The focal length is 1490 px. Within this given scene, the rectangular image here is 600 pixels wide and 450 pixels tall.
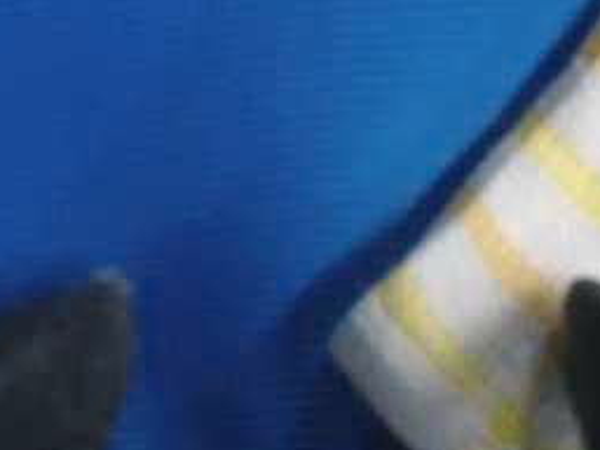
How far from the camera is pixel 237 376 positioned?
15.4 centimetres

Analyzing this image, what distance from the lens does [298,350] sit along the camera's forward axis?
0.156 meters

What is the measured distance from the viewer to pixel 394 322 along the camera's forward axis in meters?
0.153

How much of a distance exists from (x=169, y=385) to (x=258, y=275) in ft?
0.049

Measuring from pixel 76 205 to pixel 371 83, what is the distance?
0.114 feet

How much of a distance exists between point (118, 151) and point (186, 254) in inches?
0.54

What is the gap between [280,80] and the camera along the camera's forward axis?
0.164 metres

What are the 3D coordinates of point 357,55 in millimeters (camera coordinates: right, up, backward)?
(6, 19, -165)

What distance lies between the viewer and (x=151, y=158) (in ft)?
0.527

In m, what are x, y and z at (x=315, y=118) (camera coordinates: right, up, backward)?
(0.002, 0.012, -0.163)

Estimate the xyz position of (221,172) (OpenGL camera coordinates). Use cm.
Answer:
(-0.8, 0.6, -16.1)

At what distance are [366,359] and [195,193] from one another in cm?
2.6

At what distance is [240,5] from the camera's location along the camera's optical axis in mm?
167

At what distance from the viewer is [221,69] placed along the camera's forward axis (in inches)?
6.46

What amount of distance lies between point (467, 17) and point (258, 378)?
4.8cm

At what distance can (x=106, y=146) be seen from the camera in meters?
0.161

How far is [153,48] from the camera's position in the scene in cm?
16.5

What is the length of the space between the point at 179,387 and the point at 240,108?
0.103ft
